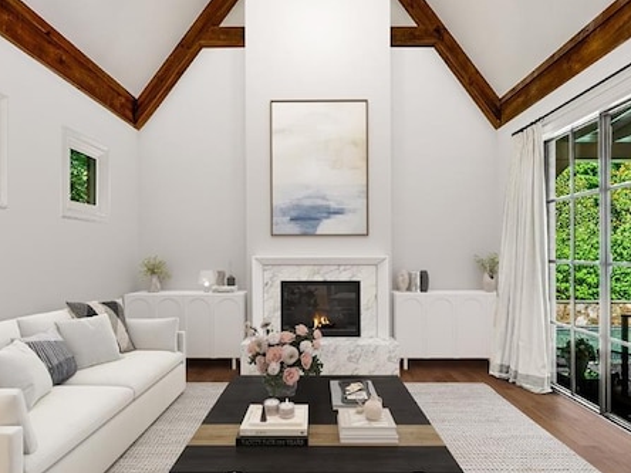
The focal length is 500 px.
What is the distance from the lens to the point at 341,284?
17.5ft

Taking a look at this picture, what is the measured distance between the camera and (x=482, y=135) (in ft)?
19.5

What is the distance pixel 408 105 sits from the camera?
5961 millimetres

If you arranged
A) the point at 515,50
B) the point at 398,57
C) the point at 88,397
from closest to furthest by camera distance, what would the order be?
the point at 88,397 → the point at 515,50 → the point at 398,57

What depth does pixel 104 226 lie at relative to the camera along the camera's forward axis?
5.12 meters

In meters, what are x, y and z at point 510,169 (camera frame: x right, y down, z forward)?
(1.94, -0.66, 5.02)

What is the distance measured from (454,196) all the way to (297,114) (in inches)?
81.1

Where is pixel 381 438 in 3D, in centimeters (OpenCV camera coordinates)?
(31, 96, 238)

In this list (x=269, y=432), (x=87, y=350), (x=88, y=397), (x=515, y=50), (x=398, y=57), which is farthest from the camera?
(x=398, y=57)

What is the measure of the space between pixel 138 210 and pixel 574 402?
4925mm

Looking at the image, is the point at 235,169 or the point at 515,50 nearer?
the point at 515,50

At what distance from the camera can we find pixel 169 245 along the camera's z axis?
19.7 feet

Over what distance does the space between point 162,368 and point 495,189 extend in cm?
418

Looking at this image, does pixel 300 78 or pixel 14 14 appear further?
pixel 300 78

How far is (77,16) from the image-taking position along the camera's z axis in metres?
4.29

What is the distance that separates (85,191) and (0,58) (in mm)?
1640

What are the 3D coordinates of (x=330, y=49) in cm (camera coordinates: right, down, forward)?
(16, -200, 541)

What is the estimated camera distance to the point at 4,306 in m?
3.48

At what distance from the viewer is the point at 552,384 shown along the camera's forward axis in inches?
181

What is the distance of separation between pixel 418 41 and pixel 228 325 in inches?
155

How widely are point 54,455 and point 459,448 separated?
90.1 inches

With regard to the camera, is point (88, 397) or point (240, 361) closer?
point (88, 397)

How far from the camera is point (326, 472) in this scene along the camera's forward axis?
2107 millimetres
